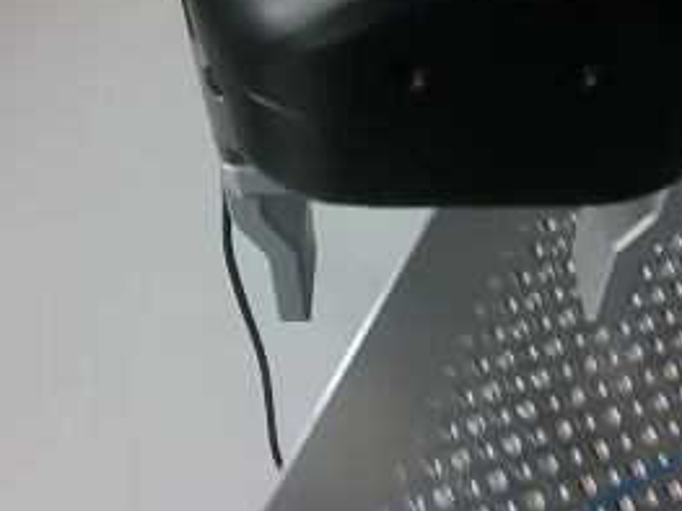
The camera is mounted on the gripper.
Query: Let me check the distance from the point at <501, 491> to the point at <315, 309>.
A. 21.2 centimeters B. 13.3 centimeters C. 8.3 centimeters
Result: B
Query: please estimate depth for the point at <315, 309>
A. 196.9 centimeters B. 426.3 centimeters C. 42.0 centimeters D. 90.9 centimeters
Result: C
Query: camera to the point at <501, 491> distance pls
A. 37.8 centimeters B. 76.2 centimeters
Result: A
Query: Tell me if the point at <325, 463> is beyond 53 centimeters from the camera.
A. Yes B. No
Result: B
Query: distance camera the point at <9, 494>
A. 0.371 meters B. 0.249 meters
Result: A
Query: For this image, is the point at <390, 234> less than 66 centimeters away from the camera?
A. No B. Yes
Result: B
